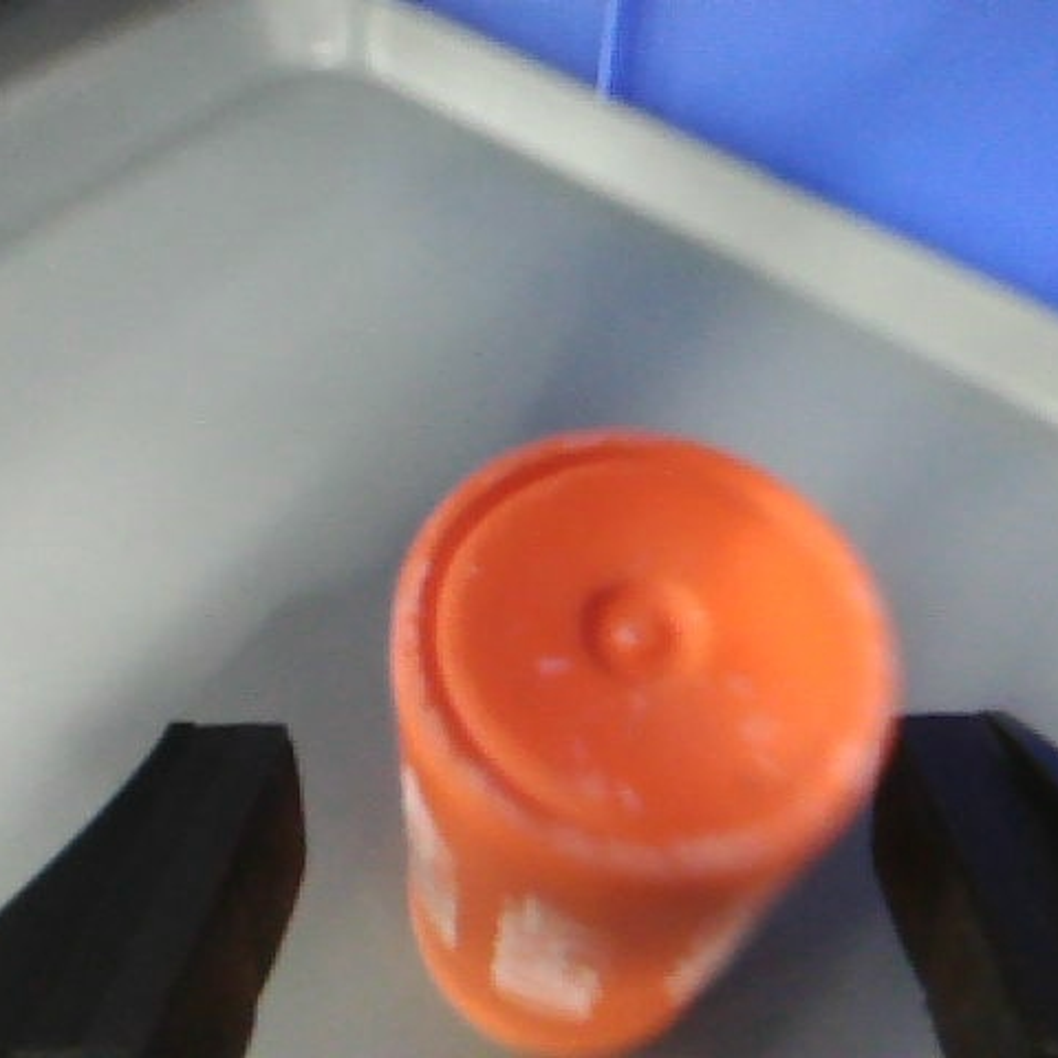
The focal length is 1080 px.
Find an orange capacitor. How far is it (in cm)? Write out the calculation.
Position in the image: (642, 649)
Edges: (403, 758), (888, 719)
Span in pixels = sqrt((888 - 403)^2 + (758 - 719)^2) = 487 px
Actual span ≈ 4.5 cm
Distance = focal length * actual span / span in pixels = 1080 * 4.5 / 487 = 10.0 cm
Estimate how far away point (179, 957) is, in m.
0.076
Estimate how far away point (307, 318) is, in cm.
22.7
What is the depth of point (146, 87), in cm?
25.8
